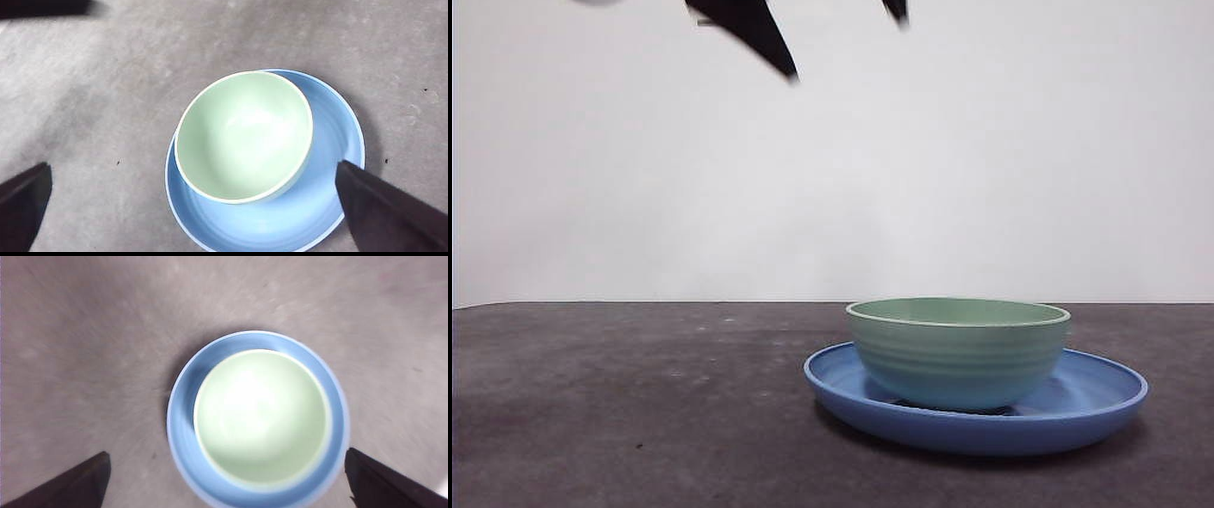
Input: How far away from the fingertips is the bowl near <242, 138>? (in mm) Roughly is fine.
Output: The bowl near <242, 138> is 301 millimeters away.
